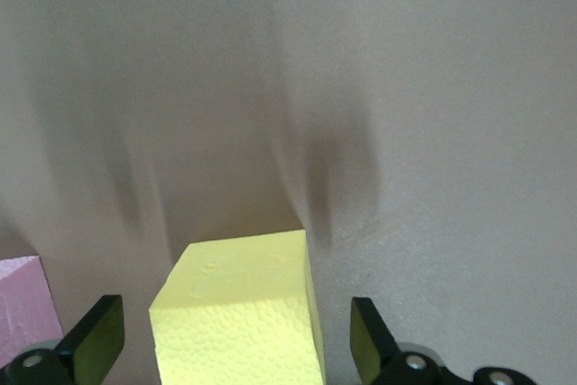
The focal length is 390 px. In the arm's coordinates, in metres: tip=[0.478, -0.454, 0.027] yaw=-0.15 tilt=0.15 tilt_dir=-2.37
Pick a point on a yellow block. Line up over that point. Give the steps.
Yellow block: pixel (238, 323)
Spot straight below the gripper: (237, 319)
Offset right in the picture ≈ 0.006 m
Offset up in the picture ≈ 0.017 m
Picture right, in the arm's axes = (cos(yaw), sin(yaw)) = (cos(-0.15), sin(-0.15)) = (0.989, -0.149)
Picture up, in the arm's axes = (-sin(yaw), cos(yaw)) = (0.149, 0.989)
Move = offset right × picture right + offset up × picture up = 0.006 × (0.989, -0.149) + 0.017 × (0.149, 0.989) = (0.008, 0.016) m
Goal = tip + move = (0.478, -0.454) + (0.008, 0.016) = (0.486, -0.438) m
Distance to move = √(0.008² + 0.016²) = 0.018 m
Lined up before moving (within 0.02 m)? 0.018 < 0.02, so yes
